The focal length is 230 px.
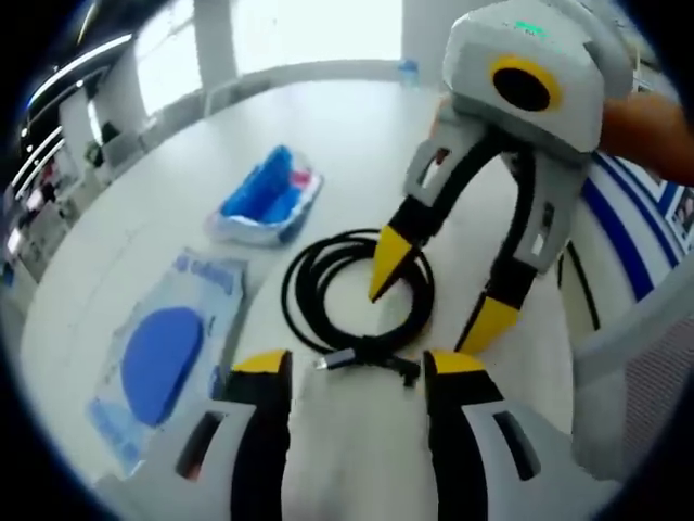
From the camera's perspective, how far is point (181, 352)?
12.4 centimetres

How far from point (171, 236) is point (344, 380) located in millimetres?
268

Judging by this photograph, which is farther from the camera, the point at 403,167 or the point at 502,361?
the point at 403,167

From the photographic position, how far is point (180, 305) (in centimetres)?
15.1

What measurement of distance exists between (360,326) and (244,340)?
0.087 metres

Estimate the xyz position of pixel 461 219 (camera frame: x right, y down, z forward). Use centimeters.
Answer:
(11.6, -3.9, 23.4)

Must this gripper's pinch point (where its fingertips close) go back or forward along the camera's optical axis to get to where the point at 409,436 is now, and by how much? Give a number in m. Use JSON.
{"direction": "back", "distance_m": 0.020}

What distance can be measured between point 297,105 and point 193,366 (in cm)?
80.6

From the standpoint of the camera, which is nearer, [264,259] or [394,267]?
[394,267]

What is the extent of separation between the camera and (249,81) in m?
1.813

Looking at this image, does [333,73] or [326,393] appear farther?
[333,73]

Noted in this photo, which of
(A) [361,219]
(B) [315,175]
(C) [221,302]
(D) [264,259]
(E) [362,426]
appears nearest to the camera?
(E) [362,426]

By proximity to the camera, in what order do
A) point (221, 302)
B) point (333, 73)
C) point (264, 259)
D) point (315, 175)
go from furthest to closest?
point (333, 73)
point (315, 175)
point (264, 259)
point (221, 302)

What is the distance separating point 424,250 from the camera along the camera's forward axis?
0.669 ft

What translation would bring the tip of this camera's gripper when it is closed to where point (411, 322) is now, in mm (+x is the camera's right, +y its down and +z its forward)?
(39, -6, 19)

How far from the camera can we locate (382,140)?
0.385m

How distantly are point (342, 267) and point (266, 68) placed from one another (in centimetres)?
266.1

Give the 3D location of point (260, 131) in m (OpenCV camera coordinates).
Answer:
(-0.231, -0.298, 0.465)

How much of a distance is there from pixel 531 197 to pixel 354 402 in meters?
0.152

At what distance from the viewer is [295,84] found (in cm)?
126.3

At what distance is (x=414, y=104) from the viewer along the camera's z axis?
25.85 inches

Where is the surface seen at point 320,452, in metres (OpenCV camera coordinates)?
(-0.021, 0.117, 0.098)

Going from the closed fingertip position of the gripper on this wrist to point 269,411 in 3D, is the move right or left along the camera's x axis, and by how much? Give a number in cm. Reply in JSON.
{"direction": "left", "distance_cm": 2.6}

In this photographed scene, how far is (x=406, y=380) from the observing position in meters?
0.126

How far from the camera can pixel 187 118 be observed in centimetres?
151.7

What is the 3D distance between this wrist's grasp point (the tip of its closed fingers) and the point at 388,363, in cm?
2.9

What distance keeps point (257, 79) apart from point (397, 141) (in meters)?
2.495
